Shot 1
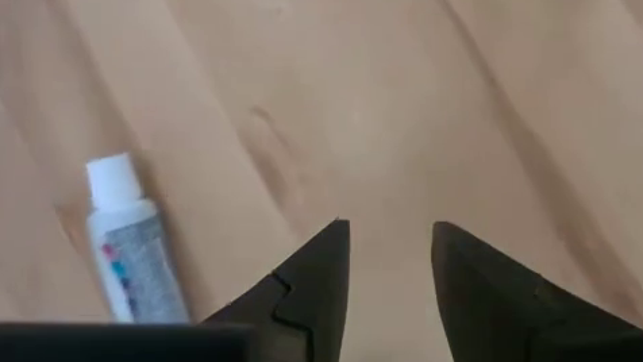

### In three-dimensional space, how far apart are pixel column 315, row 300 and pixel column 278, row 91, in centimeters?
11.3 cm

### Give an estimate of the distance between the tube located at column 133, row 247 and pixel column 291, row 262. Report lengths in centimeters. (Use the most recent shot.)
11.2 cm

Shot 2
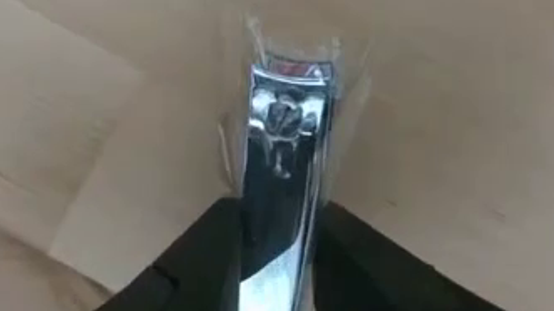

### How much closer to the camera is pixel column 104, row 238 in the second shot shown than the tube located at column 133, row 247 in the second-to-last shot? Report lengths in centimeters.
6.2 cm

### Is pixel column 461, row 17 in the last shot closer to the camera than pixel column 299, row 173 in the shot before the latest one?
Yes

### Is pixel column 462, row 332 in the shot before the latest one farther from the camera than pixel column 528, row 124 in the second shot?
No

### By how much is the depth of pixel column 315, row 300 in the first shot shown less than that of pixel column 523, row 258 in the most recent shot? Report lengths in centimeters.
4.8 cm

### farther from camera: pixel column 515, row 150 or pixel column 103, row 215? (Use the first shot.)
Pixel column 103, row 215

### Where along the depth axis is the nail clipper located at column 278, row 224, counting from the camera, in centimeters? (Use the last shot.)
10.3 cm

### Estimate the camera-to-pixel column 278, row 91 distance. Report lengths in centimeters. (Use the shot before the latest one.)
16.7 cm

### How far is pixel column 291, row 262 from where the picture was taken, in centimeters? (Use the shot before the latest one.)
8.2 cm

